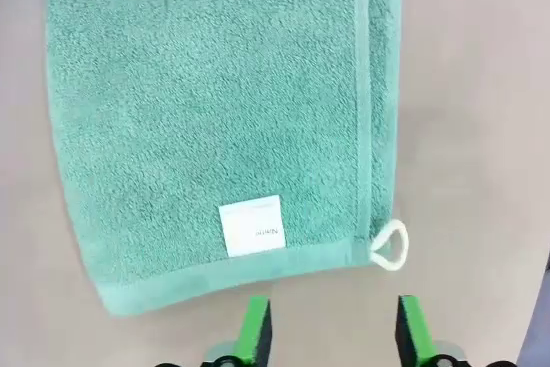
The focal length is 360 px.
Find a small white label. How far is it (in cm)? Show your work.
Position in the image: (252, 222)
Edges: (223, 232), (281, 221)
Size in the image = √((281 − 223)² + (232 − 221)²) = 59 px
Real size ≈ 3.3 cm
Distance from the camera = focal length × real size ÷ size in the image = 360 × 3.3 ÷ 59 = 20.1 cm
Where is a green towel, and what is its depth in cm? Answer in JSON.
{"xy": [212, 92], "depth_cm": 16.6}
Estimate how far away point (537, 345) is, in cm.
183.7
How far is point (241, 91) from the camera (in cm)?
16.9
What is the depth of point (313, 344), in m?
0.245
